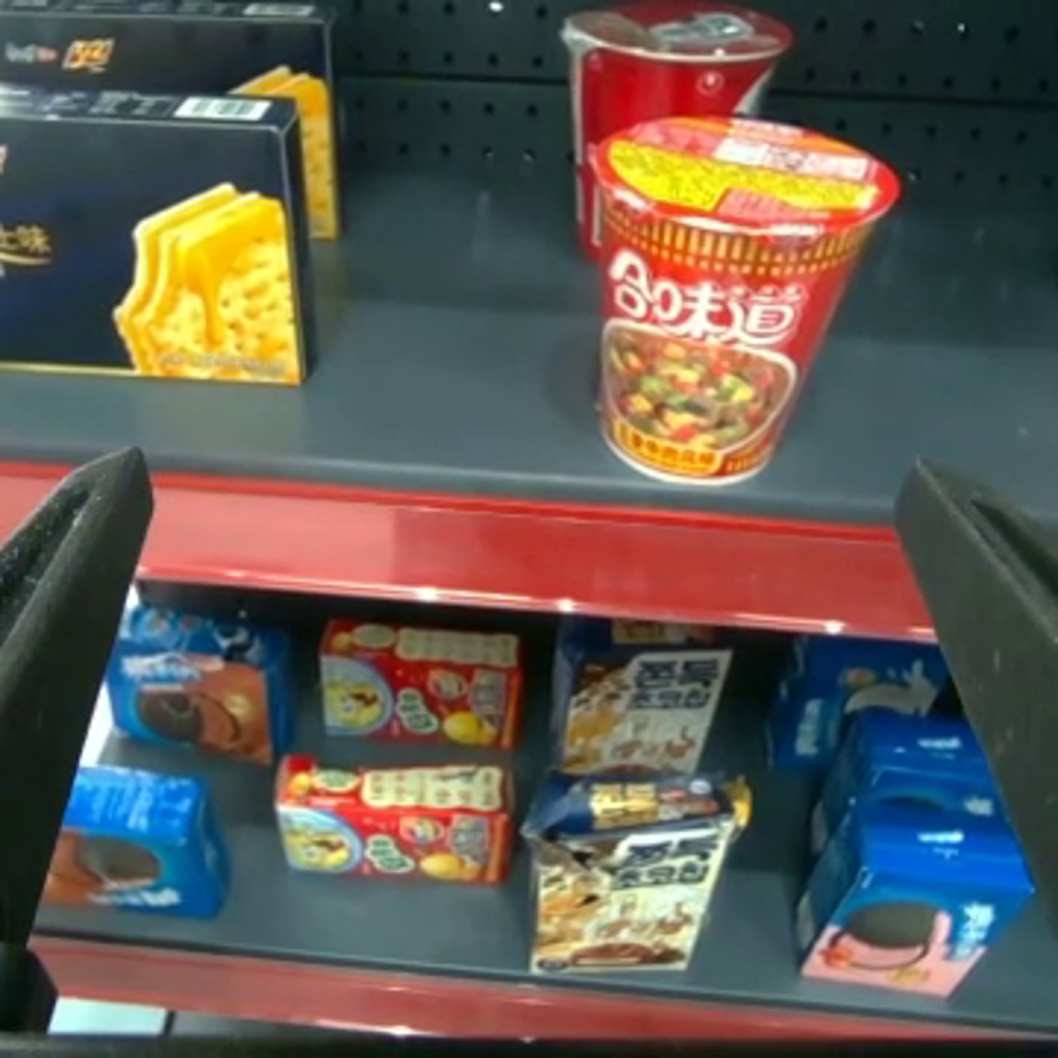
> Tell me the width of the can at (745,204) in the real world.
7.5 centimetres
> How much does the can at (745,204) measure along its longest side?
11.9 centimetres
> Estimate depth: the can at (745,204).
27.8 centimetres
